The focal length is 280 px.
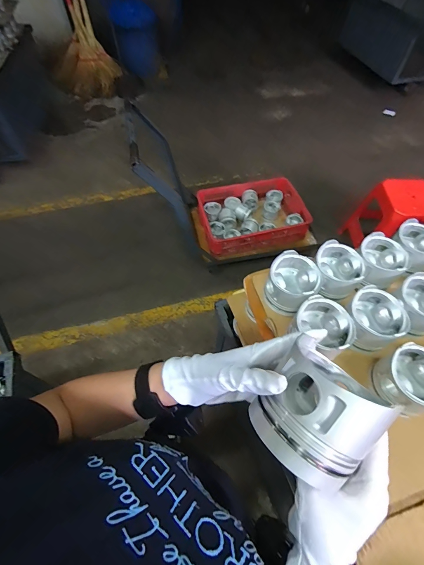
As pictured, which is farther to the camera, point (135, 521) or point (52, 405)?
point (52, 405)

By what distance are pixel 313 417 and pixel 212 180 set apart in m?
2.211

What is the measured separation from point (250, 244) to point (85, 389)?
1.371 m

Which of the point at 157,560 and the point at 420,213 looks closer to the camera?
the point at 157,560

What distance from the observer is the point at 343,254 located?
2.026 feet

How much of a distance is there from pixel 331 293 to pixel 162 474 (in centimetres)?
47.0

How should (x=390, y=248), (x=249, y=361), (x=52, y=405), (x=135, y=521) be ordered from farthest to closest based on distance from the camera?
1. (x=390, y=248)
2. (x=52, y=405)
3. (x=249, y=361)
4. (x=135, y=521)

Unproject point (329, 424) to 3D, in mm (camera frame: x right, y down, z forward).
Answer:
(94, 114, 227)

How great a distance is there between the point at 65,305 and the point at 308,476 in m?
1.791

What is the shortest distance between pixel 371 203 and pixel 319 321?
1.419 metres

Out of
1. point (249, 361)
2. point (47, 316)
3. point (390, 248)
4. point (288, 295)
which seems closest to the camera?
point (249, 361)

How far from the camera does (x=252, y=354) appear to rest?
1.005 feet

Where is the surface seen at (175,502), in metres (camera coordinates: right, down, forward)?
(-0.031, 0.189, 0.243)

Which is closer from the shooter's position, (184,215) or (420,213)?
(420,213)

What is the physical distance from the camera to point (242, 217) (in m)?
1.673

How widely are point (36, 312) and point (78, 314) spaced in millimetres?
228

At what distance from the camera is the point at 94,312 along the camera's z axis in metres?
1.860

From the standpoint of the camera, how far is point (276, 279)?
22.37 inches

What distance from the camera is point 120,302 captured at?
189.3 centimetres

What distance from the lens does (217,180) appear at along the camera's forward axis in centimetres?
223.1

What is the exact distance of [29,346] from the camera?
1475 mm

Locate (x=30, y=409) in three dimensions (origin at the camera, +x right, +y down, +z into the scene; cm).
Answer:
(-18.5, 12.9, 28.9)

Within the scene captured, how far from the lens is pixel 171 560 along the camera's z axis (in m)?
0.208
